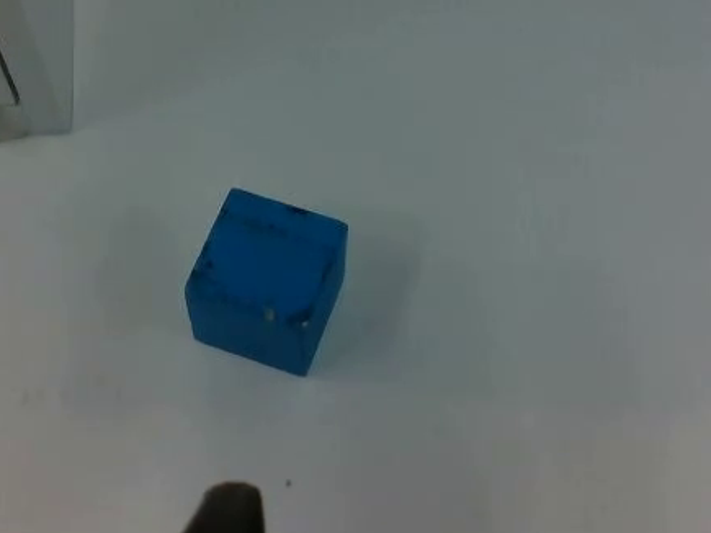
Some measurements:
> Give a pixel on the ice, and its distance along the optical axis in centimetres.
not in view
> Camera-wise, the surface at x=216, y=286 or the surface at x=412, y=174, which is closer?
the surface at x=216, y=286
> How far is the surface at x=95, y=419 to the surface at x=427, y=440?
13.4 cm
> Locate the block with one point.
x=267, y=282
